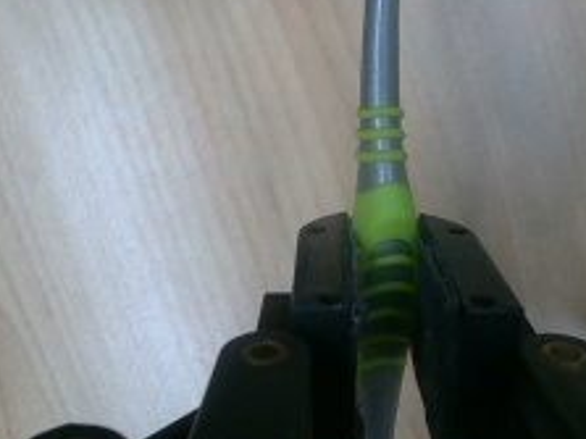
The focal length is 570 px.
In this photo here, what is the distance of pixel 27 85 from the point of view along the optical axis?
17.5cm

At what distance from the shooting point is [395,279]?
0.316ft

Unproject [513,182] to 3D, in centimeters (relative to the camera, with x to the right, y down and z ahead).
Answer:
(6.5, -1.1, 16.6)

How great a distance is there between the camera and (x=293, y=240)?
16.9 cm

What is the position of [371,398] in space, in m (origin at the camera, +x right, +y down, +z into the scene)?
(0.014, 0.031, 0.097)

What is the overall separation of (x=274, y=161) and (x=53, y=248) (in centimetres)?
7.0

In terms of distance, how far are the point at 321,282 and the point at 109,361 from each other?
4.38 inches

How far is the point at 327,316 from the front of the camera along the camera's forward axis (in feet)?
0.251

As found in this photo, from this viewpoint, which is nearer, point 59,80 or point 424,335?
point 424,335

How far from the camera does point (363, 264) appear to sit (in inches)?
3.88

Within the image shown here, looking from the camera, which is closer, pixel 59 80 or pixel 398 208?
pixel 398 208

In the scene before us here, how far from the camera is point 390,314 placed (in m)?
0.097

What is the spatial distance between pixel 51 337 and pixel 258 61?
0.102 metres

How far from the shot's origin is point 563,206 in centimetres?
16.5

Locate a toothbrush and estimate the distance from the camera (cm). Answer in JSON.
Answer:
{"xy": [382, 172], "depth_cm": 9.7}

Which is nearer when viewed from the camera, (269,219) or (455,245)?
(455,245)

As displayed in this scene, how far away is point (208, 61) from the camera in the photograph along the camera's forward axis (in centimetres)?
17.2
